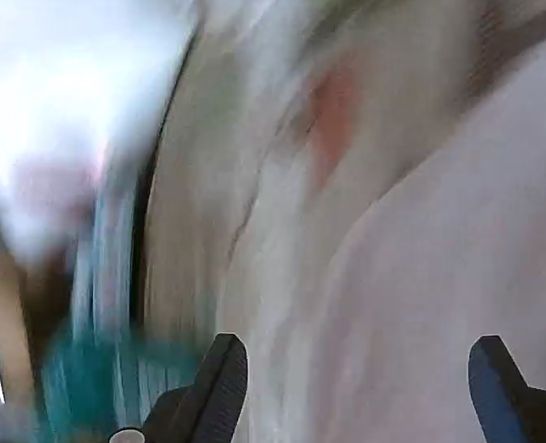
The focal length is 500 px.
In camera coordinates, the spot at (353, 273) has a depth of 25.4 centimetres.
In camera coordinates, the spot at (204, 411) has a depth of 9.4 centimetres.
In camera coordinates, the spot at (111, 284) has a depth of 69.2 centimetres.
In camera coordinates, the spot at (303, 310) has a depth of 35.4 centimetres.
In camera coordinates, the spot at (142, 343) has a depth of 58.4 centimetres.
In camera coordinates, the spot at (368, 274) has a depth of 24.4 centimetres.
Seen from the camera, the spot at (285, 323) lies at a depth of 38.5 centimetres.
A string stretched from the spot at (142, 343) to the spot at (353, 273) would measure 40.6 centimetres.
